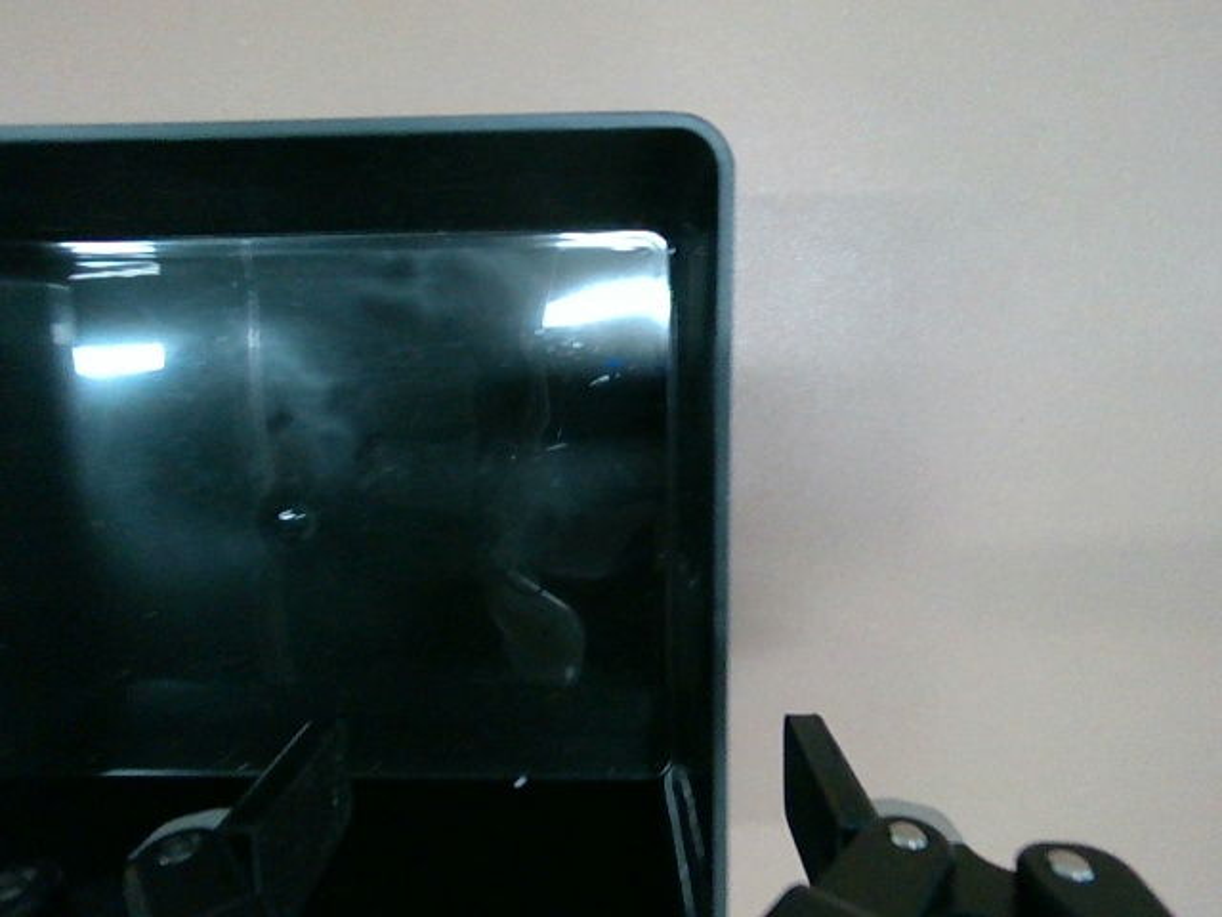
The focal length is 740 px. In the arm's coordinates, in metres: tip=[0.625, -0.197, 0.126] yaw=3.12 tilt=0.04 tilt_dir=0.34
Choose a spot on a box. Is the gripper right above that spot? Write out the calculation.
Box: pixel (363, 392)
Spot straight below the gripper: (599, 565)
Gap right in the picture: about -0.092 m
Gap up in the picture: about 0.070 m
Picture right, in the arm's axes = (cos(yaw), sin(yaw)) = (cos(3.12), sin(3.12)) = (-1.000, 0.022)
Picture up, in the arm's axes = (-sin(yaw), cos(yaw)) = (-0.022, -1.000)
Move = gap right * picture right + gap up * picture up = -0.092 * (-1.000, 0.022) + 0.070 * (-0.022, -1.000) = (0.090, -0.072) m
New position = tip + move = (0.625, -0.197) + (0.090, -0.072) = (0.715, -0.269) m
Distance to move = sqrt(0.090^2 + (-0.072)^2) = 0.115 m
Lined up (within 0.02 m)? 0.115 >= 0.02, so no
